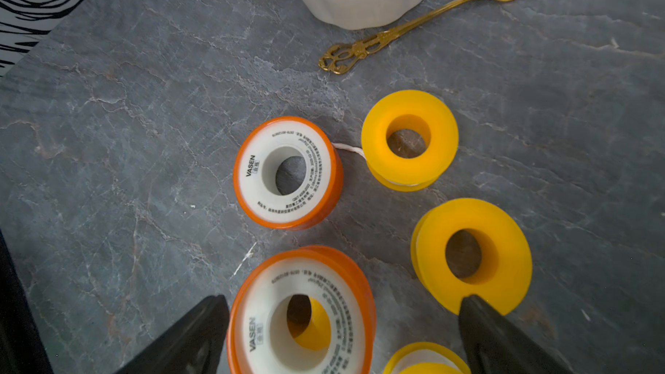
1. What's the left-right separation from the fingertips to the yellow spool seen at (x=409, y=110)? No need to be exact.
right by 4 centimeters
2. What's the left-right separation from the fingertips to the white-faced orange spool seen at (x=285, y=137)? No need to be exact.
left by 4 centimeters
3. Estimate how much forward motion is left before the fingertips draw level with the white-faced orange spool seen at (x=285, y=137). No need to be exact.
9 centimeters
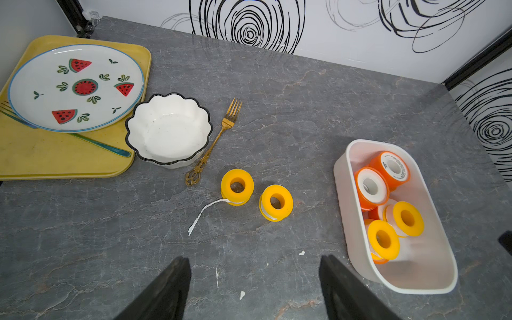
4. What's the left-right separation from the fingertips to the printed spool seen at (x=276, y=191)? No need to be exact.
right by 4 centimeters
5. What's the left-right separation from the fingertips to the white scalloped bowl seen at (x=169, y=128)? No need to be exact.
left by 17 centimeters
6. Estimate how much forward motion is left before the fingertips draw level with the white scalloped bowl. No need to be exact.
28 centimeters
